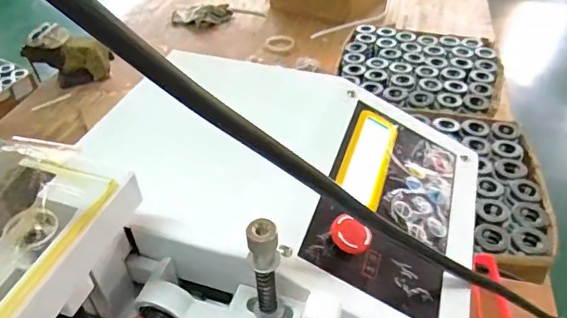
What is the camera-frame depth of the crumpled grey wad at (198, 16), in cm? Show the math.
Edge pixels: (171, 16), (232, 14)
Actual span across the view ≈ 20.5 cm
Span in the image = sqrt((232 - 171)^2 + (16 - 14)^2) = 61 px
Focal length ≈ 480 px
Distance = focal length * actual span / span in the image = 480 * 20.5 / 61 = 161.3 cm
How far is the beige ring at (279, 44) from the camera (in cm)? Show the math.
Edge pixels: (264, 43), (294, 43)
Actual span across the view ≈ 9.4 cm
Span in the image = 294 - 264 = 30 px
Distance = focal length * actual span / span in the image = 480 * 9.4 / 30 = 150.4 cm
